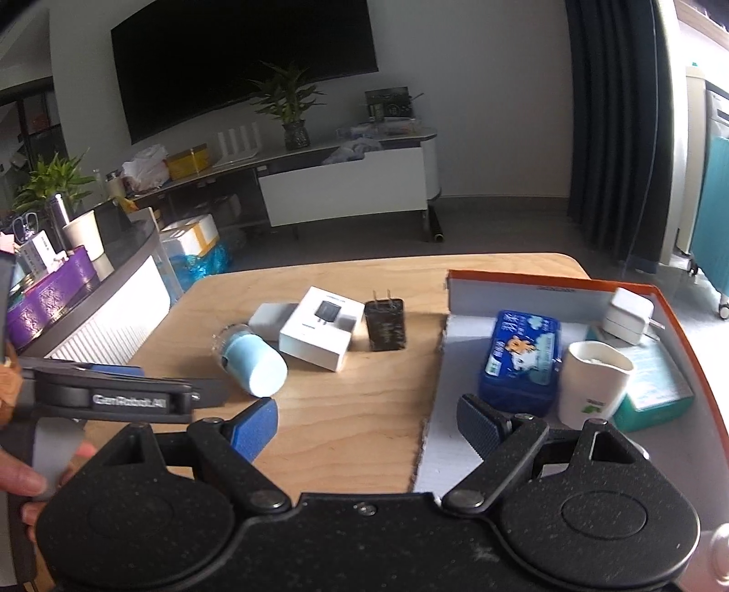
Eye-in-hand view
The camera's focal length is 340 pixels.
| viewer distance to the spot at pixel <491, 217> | 4.8 ft |
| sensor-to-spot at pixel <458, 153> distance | 4.6 ft |
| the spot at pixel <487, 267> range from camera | 1.4 ft |
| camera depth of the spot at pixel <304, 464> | 0.8 ft |
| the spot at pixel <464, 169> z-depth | 4.8 ft |
